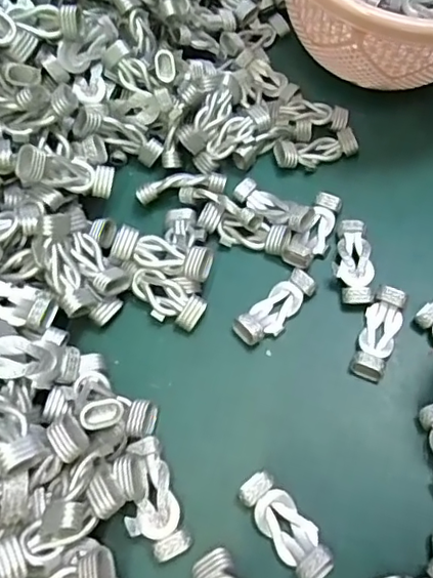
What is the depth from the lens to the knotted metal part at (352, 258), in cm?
27.5
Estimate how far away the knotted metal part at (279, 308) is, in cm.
26.4
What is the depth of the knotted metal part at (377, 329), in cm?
25.9
